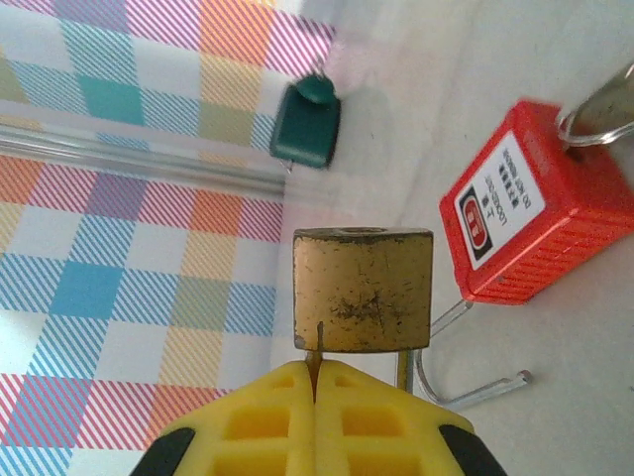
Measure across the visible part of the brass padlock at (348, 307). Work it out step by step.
Actual size: about 2.9 cm
Edges: (293, 306), (430, 310)
Size in the image = sqrt((430 - 293)^2 + (310 - 306)^2) = 137 px
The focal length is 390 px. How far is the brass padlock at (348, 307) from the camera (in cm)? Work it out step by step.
Depth = focal length * actual size / size in the image = 390 * 2.9 / 137 = 8.3 cm
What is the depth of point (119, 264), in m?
0.638
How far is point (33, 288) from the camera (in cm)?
58.8
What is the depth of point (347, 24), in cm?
41.7
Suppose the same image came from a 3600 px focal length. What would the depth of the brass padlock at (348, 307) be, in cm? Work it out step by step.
Depth = focal length * actual size / size in the image = 3600 * 2.9 / 137 = 76.2 cm
